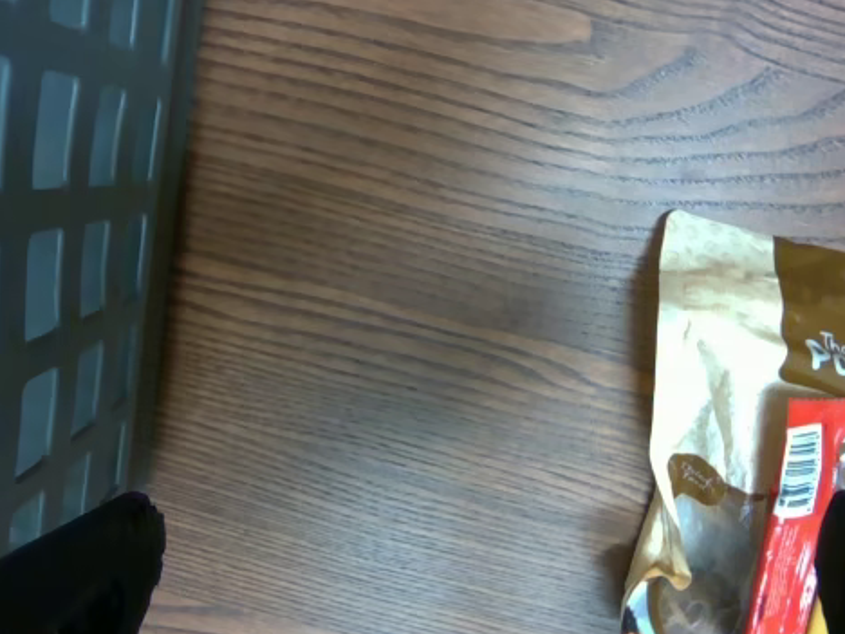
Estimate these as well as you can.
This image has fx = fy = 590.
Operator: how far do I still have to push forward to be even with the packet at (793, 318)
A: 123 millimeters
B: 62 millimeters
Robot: A
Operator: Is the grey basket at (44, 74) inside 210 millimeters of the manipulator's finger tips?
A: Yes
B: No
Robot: A
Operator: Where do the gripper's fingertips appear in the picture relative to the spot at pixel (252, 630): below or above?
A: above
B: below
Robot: A
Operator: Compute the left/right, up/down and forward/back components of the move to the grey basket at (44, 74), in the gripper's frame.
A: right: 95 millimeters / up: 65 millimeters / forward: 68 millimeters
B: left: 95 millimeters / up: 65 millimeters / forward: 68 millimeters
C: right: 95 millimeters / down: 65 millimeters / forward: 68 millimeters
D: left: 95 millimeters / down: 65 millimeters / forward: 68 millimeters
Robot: B
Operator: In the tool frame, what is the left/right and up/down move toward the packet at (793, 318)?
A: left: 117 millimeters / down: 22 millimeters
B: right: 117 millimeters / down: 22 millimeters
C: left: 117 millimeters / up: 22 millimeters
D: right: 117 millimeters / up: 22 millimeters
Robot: B
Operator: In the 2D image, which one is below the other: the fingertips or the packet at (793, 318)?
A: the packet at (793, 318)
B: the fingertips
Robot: B
